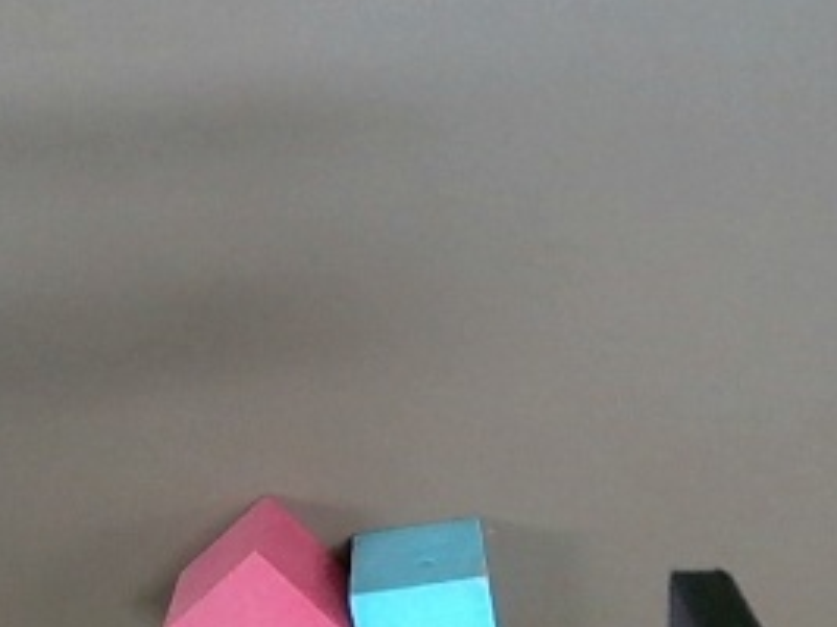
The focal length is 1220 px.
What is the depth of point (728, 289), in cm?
56.7
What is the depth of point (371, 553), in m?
0.562
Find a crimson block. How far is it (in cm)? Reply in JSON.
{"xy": [258, 606], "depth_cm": 52.5}
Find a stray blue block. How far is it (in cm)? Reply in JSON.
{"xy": [421, 584], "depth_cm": 53.3}
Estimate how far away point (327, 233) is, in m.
0.560
